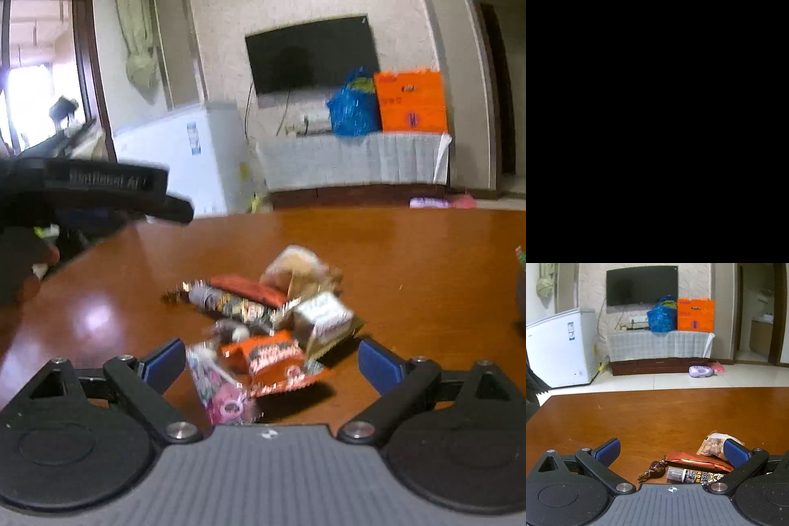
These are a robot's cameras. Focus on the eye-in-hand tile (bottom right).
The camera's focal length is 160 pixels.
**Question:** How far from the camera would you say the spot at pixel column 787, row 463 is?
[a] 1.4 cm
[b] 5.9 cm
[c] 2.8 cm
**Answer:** b

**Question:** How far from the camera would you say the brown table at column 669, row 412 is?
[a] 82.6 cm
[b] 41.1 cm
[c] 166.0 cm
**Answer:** b

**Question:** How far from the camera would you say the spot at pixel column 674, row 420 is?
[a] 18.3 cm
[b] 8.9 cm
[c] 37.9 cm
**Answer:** c

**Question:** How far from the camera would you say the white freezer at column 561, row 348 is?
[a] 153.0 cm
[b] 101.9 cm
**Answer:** a

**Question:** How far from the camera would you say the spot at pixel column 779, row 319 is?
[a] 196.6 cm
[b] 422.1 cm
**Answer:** a

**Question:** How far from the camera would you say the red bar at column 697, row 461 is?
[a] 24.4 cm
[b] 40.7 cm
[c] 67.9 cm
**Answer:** a

